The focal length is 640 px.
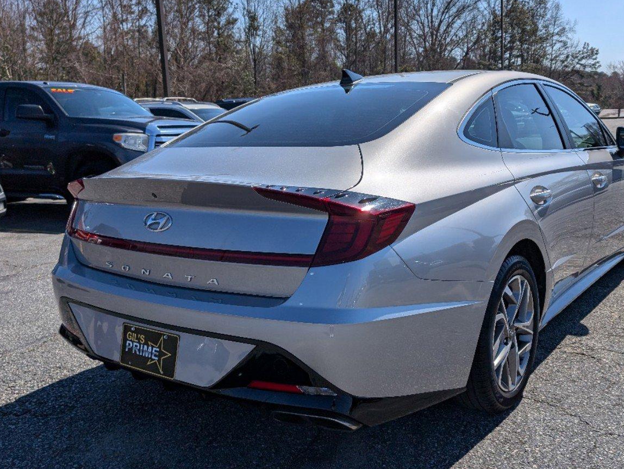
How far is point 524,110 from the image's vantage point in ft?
11.3

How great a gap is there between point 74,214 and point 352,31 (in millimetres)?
52999

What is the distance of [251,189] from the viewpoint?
2226 millimetres

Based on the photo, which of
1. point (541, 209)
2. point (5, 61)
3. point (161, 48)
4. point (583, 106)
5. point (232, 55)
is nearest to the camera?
point (541, 209)

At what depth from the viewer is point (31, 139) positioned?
872cm

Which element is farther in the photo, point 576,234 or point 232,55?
point 232,55

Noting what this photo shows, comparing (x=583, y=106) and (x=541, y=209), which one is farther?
(x=583, y=106)

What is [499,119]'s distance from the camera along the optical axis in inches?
123

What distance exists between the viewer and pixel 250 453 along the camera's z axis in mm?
2638

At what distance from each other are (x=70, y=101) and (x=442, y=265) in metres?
7.86

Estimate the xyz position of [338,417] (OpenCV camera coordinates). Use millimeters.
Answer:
(90, 611, 2105)

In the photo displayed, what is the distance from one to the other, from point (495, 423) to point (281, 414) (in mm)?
1177

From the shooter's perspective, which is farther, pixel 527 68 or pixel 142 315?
pixel 527 68

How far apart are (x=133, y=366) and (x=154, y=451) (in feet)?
1.53

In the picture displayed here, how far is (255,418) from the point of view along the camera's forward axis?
9.62ft

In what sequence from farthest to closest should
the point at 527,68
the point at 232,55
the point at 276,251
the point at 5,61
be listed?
the point at 527,68 > the point at 232,55 > the point at 5,61 > the point at 276,251

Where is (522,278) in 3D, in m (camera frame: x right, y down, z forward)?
(0.97, 0.20, 2.89)

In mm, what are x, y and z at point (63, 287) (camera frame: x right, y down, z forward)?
(-1039, 223, 2716)

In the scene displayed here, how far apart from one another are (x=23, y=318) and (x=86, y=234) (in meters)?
2.13

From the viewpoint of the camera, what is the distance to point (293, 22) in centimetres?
5013

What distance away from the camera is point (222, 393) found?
223 cm

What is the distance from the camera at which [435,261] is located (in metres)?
2.27

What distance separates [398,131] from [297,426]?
138 centimetres
